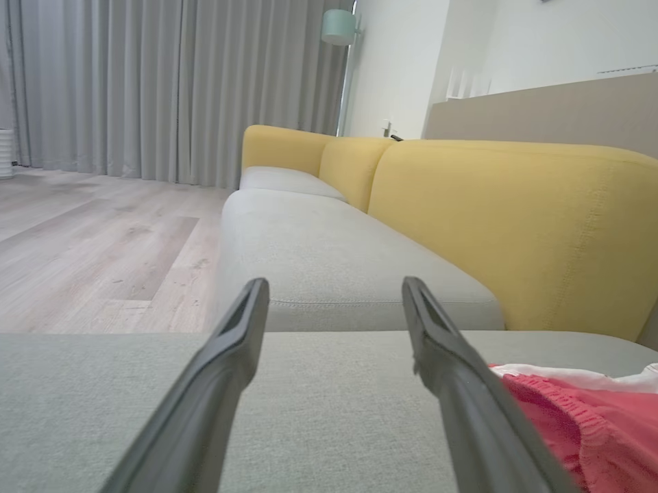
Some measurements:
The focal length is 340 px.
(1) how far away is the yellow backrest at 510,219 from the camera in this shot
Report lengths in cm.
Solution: ~77.7 cm
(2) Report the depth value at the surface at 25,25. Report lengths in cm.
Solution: ~277.3 cm
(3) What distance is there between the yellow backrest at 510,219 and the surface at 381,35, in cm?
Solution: ~239.0 cm
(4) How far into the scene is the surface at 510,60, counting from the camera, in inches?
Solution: ~63.6 in
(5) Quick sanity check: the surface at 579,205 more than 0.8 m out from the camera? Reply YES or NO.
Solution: NO
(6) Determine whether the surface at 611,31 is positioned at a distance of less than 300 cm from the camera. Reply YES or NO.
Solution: YES
